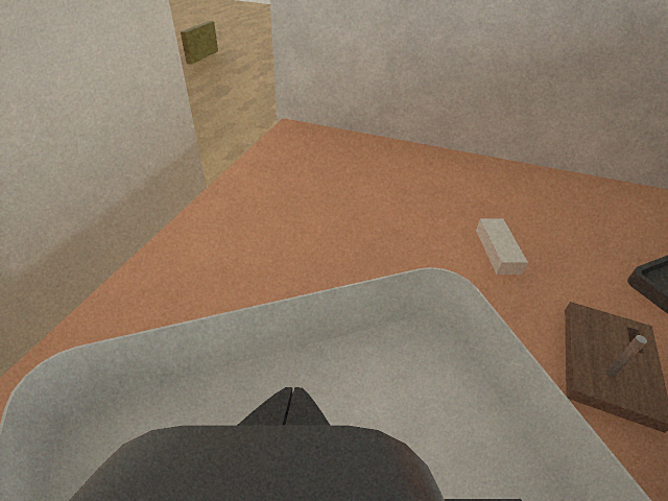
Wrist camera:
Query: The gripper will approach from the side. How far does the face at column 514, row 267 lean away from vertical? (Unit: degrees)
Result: 1 deg.
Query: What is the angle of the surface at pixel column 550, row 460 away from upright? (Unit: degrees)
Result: 0 deg.
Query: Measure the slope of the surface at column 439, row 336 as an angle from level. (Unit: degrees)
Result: 0 deg.
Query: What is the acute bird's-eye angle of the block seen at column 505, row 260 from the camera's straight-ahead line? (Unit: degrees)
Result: 4 deg.
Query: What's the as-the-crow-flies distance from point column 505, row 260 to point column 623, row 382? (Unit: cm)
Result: 15.5 centimeters.
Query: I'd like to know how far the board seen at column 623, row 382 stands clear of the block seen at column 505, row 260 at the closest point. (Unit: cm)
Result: 5.7 centimeters.
